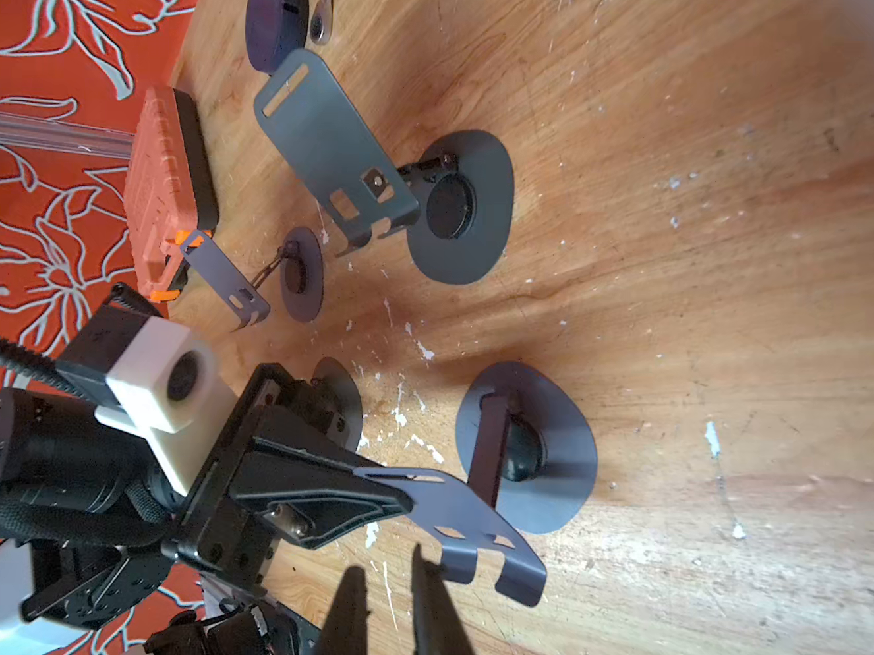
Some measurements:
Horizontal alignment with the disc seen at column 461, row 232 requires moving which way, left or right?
Right
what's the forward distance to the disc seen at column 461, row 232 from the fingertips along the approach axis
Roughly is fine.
Approx. 20 cm
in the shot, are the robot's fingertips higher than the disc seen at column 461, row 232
No
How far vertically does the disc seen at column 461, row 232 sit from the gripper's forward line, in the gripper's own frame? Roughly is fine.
2 cm up
